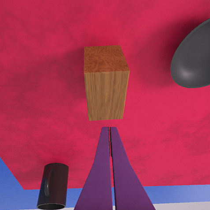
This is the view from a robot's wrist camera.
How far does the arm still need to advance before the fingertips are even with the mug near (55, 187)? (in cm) Roughly 4.5 cm ahead of the tips.
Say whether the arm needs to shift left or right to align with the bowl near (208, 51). Hmm, right.
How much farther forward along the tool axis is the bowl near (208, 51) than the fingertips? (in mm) Around 117 mm to go.
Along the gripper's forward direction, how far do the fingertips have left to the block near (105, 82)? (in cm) The block near (105, 82): 4.7 cm.
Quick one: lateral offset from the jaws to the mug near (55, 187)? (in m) Maybe 0.122 m to the left.
